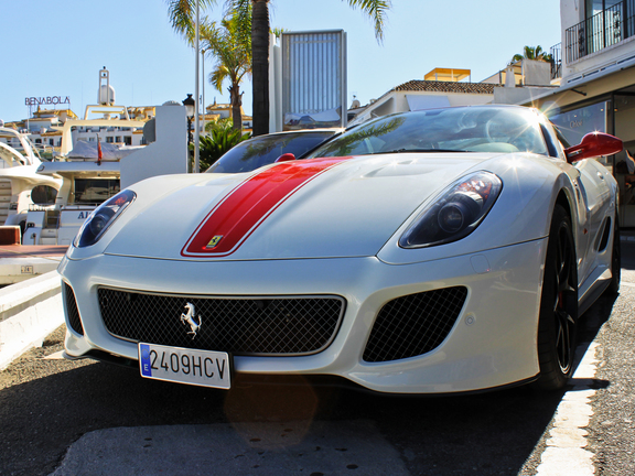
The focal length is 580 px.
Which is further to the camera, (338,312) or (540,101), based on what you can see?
(540,101)

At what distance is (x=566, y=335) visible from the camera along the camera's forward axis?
2.18 metres

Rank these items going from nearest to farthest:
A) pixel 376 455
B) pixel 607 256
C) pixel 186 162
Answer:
pixel 376 455
pixel 607 256
pixel 186 162

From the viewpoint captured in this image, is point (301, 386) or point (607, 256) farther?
point (607, 256)

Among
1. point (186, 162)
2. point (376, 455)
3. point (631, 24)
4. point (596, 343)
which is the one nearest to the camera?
point (376, 455)

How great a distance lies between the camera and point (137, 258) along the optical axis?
202 centimetres

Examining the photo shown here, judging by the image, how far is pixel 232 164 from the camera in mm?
6334

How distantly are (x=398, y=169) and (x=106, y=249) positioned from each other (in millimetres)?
1176

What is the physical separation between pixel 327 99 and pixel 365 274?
1088 centimetres

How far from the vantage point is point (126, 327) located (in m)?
2.00

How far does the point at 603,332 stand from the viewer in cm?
311

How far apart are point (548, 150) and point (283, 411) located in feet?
5.68

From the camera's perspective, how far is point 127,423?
6.62 feet

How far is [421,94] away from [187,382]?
104 ft

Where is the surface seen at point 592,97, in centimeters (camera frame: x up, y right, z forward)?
(370, 725, 1502)

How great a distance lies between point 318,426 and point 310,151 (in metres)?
1.96

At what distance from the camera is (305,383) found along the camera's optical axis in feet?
5.73

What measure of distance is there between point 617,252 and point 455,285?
2.83m

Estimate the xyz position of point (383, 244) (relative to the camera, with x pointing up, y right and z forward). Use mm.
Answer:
(-19, 204, 1790)

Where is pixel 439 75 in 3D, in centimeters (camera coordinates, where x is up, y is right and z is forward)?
(1308, 980, 4612)

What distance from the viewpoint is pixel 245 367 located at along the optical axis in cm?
176

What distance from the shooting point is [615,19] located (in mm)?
17003
